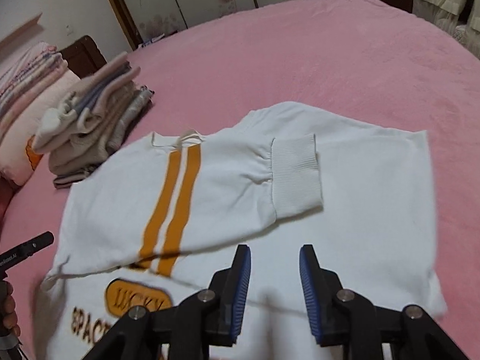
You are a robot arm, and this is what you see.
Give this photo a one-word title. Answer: Laundry
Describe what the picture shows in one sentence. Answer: A white sweatshirt with one striped sleeve folded across it lies on a pink bed beside stacks of folded clothes, with a black two-fingered gripper in the foreground.
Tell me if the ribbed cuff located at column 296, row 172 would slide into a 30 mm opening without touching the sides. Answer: no
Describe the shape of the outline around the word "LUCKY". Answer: A rounded, elongated oval
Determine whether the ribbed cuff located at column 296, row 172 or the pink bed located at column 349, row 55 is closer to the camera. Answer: the ribbed cuff
